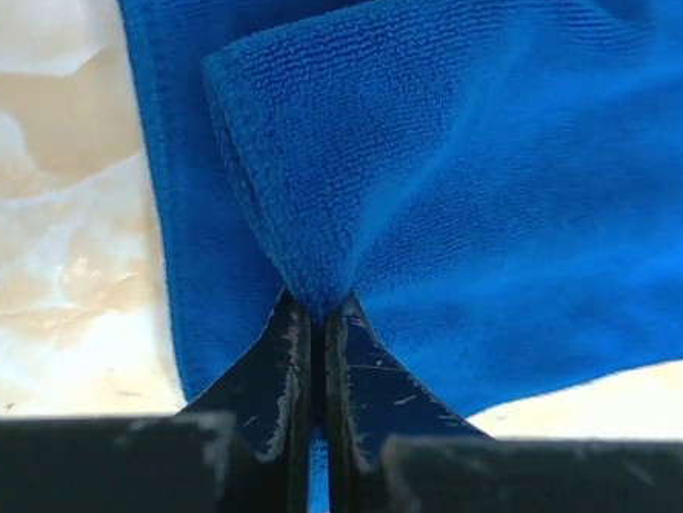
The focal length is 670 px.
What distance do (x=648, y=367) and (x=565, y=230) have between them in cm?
9.5

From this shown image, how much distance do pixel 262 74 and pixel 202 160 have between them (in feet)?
0.117

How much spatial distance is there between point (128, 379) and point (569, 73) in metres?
0.149

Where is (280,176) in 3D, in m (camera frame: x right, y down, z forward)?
(-0.013, -0.017, 0.140)

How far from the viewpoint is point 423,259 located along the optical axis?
189mm

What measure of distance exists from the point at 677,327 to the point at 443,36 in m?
0.156

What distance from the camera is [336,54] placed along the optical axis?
140 millimetres

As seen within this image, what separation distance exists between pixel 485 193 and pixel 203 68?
0.090m

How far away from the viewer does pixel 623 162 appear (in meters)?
0.205

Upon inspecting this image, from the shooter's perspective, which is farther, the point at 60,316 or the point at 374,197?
the point at 60,316

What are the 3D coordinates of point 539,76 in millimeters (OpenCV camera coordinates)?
(52, -48, 176)

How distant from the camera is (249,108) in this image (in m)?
0.138

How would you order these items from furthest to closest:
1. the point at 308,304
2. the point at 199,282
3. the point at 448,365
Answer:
the point at 448,365, the point at 199,282, the point at 308,304

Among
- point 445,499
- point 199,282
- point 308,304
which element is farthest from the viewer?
point 199,282

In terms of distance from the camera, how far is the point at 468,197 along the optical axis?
0.621ft

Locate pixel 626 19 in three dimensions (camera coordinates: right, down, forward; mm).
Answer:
(78, -65, 179)

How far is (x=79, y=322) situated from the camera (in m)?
0.176

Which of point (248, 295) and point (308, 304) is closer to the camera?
point (308, 304)

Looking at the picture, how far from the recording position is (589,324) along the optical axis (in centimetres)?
23.1

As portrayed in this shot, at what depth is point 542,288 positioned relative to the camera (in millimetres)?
217

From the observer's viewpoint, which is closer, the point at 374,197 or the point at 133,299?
the point at 374,197

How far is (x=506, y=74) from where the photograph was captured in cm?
16.8
